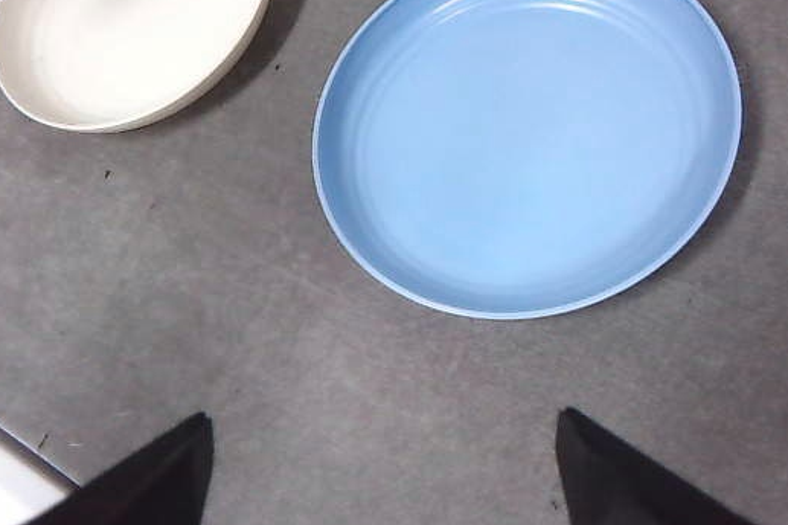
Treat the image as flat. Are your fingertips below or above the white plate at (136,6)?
below
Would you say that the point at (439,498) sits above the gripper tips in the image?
no
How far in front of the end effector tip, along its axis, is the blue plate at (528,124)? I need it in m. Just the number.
0.247
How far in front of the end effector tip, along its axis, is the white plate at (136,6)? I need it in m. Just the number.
0.369
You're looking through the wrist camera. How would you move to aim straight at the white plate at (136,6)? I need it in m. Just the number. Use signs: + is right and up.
(-0.159, +0.068)
